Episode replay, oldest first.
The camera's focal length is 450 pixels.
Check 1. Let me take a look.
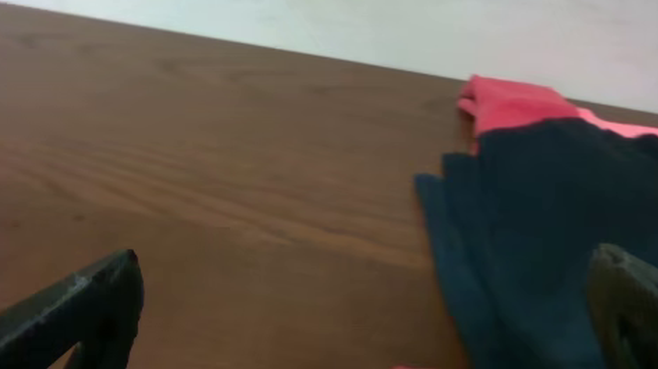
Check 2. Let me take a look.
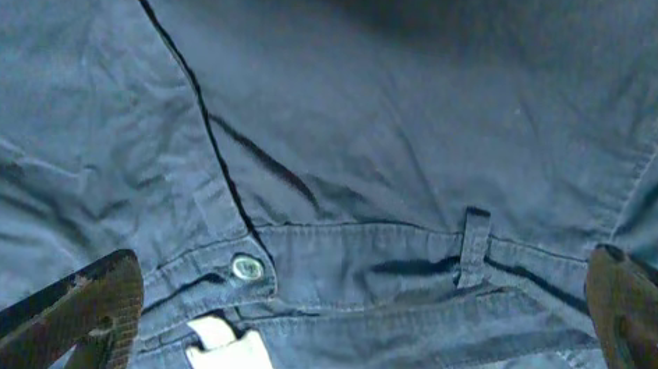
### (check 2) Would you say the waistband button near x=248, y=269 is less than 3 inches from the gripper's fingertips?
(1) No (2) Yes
1

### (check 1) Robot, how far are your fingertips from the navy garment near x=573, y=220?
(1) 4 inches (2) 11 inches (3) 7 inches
2

